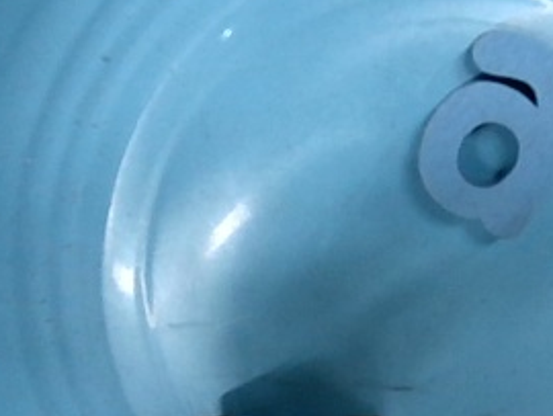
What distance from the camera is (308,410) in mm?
163

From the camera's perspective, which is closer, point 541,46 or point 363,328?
point 541,46

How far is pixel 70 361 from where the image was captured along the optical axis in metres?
0.168

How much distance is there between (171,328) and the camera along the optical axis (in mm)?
166

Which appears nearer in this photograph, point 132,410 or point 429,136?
point 429,136

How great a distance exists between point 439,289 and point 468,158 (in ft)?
0.091

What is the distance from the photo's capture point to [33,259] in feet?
0.534

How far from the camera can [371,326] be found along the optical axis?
157 millimetres

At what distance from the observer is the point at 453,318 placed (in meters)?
0.152

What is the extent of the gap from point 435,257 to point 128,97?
0.067 metres

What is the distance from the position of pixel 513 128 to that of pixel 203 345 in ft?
0.250

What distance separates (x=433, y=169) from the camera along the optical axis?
140 mm

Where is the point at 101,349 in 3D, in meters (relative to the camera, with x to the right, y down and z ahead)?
(-0.036, 0.029, 0.169)

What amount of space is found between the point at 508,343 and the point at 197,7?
87 millimetres

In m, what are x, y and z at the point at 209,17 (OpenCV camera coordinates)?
(-0.012, -0.036, 0.149)

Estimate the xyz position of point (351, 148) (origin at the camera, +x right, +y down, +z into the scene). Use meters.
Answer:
(0.014, -0.011, 0.150)

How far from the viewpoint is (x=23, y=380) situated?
166mm

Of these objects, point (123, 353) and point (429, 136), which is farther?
point (123, 353)

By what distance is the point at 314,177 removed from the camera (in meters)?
0.153

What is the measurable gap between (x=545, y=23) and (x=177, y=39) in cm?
6.8

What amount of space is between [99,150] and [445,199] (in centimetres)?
6.8
